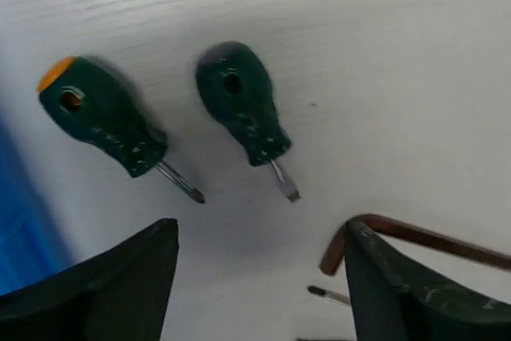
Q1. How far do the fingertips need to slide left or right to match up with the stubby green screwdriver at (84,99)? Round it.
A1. Left by 8 centimetres.

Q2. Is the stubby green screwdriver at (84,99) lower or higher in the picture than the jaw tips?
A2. Higher.

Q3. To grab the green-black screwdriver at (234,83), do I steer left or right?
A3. Left.

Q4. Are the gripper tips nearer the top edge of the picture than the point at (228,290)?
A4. Yes.

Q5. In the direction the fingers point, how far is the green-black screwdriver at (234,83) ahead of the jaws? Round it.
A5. Around 7 centimetres.

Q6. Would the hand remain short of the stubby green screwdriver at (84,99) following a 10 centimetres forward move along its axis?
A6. No.

